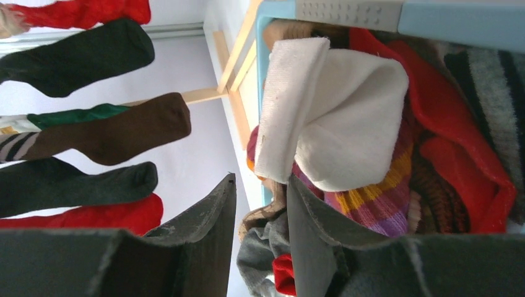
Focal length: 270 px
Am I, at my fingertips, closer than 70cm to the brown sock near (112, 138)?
yep
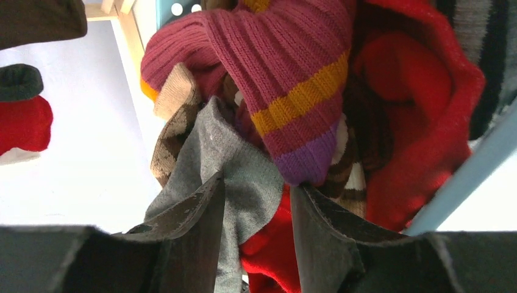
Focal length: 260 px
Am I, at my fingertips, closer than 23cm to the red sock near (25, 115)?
nope
